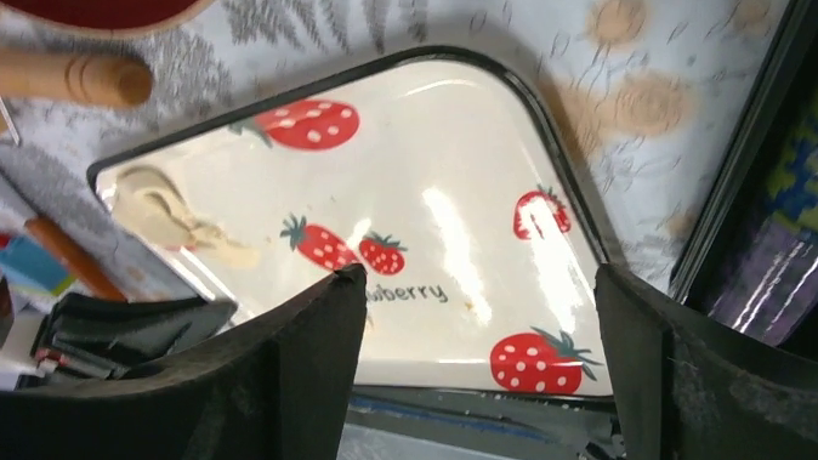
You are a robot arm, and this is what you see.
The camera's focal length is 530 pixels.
- Should the TCP slide left or right to align with the dough at (164, 216)? Tell me briefly.
- Left!
- Should the TCP slide left or right to align with the tray at (449, 177)? Tell me briefly.
- Left!
- Along the approach axis only, how far from the fingertips to the tray at (449, 177)? Tell me briefly.
- 10.6 cm from the fingertips.
